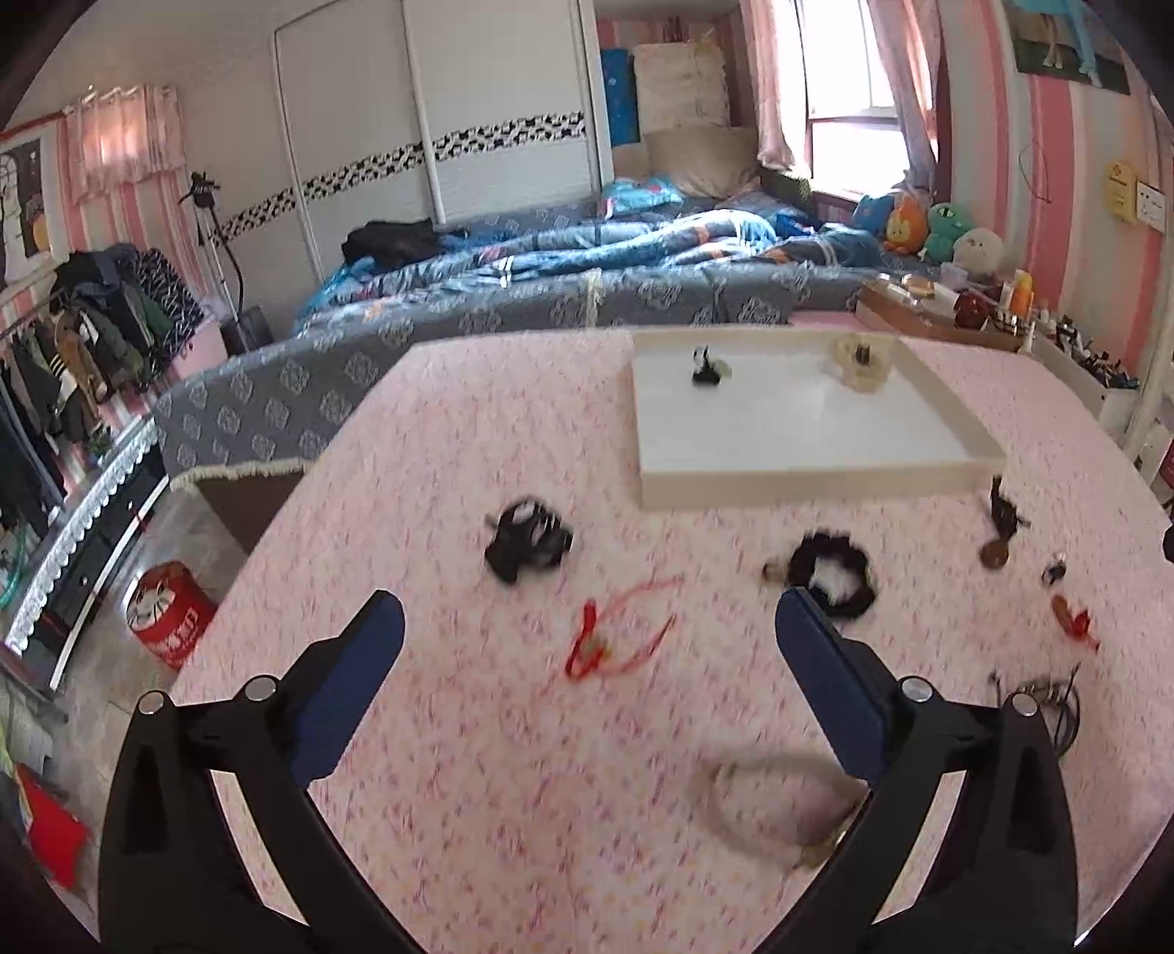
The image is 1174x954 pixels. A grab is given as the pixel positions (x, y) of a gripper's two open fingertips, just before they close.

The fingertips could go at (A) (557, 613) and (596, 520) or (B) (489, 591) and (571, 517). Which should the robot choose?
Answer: B

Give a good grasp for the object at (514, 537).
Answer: [[471, 569], [587, 536]]

